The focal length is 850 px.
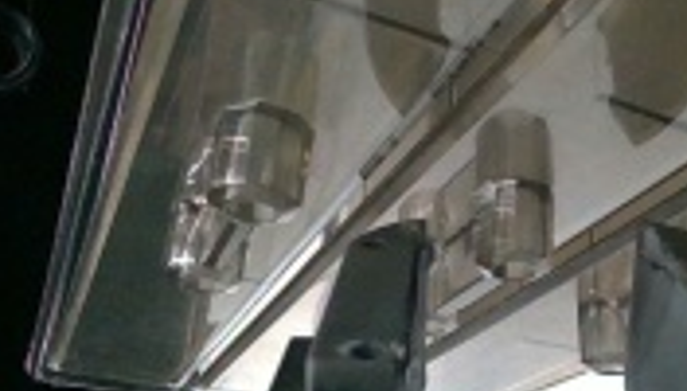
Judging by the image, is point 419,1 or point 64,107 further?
point 64,107

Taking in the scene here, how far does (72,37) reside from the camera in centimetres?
138.0

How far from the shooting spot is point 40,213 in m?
1.277

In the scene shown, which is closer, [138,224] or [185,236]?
[185,236]

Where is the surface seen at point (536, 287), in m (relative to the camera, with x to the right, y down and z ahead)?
(0.028, 0.013, 0.120)

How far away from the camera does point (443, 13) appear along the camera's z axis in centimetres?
8.1

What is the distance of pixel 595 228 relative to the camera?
95 millimetres

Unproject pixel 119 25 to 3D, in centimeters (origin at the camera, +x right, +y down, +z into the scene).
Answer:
(-2.2, -1.7, 8.8)

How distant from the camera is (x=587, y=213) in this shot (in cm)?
9.2

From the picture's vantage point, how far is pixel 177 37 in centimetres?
8.7

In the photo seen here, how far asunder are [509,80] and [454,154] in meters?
0.017

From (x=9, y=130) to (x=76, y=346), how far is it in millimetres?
1210

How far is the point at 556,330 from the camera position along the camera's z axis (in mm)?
147

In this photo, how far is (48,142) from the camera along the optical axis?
132.2cm

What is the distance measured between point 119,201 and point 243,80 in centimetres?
2.2

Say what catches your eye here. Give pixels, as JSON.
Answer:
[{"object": "clear knob", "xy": [513, 217]}]

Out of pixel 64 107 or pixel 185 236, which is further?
pixel 64 107

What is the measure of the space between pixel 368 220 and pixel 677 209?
0.115ft
